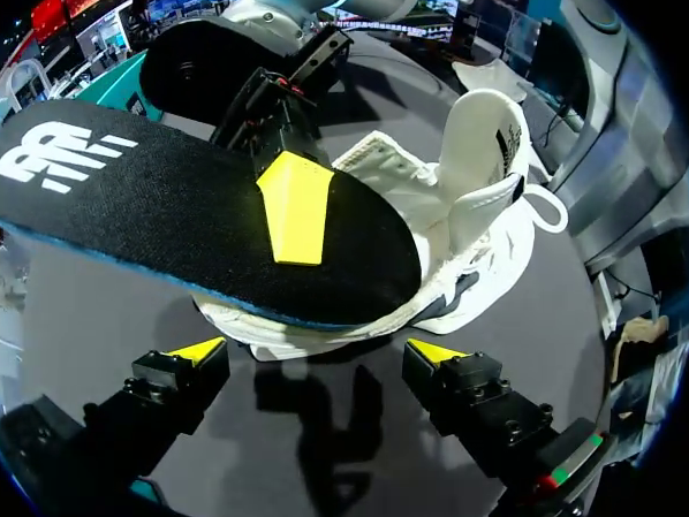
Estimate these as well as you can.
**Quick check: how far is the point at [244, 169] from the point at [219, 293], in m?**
Around 0.049 m.

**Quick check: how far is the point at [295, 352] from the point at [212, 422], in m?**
Around 0.100 m.

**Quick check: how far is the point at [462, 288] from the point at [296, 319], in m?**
Around 0.120 m.

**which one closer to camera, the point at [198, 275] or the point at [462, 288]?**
The point at [198, 275] is closest.

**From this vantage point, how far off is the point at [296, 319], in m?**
Somewhere near 0.080 m.

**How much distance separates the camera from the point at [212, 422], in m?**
Around 0.148 m.

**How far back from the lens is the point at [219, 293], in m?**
The camera is 0.063 m from the point at [219, 293].

